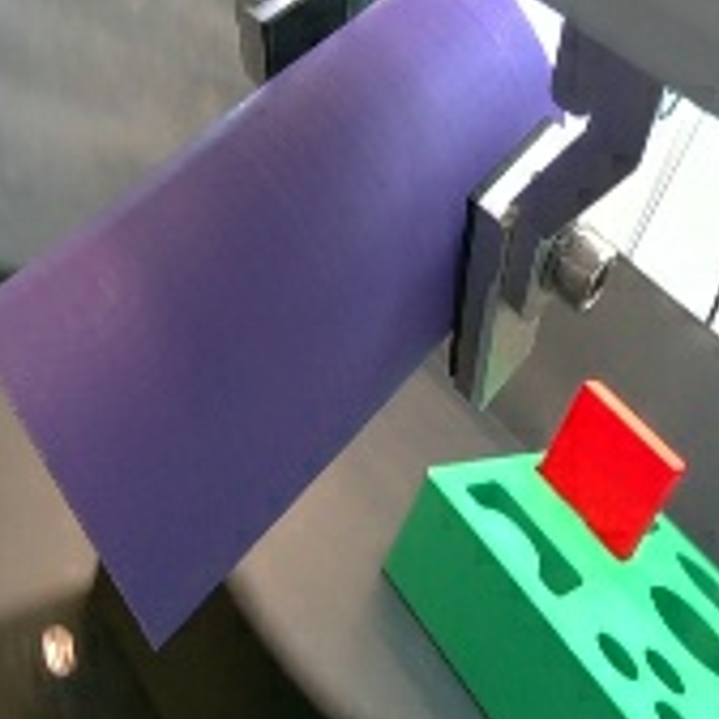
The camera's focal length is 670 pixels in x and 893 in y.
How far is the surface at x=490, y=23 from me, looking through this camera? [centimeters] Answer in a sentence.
The surface at x=490, y=23 sits 12.9 centimeters from the camera.
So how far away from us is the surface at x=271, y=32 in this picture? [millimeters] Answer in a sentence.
Seen from the camera, the surface at x=271, y=32 lies at a depth of 138 millimeters.
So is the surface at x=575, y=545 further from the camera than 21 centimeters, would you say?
Yes.
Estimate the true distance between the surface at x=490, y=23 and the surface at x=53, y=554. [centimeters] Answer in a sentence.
The Euclidean distance from the surface at x=490, y=23 to the surface at x=53, y=554 measures 20.7 centimeters.
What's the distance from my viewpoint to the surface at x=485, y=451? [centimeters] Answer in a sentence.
The distance between the lens and the surface at x=485, y=451 is 53.1 centimeters.
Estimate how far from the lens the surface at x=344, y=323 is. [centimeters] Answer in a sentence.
Looking through the camera, the surface at x=344, y=323 is about 11.0 centimeters away.
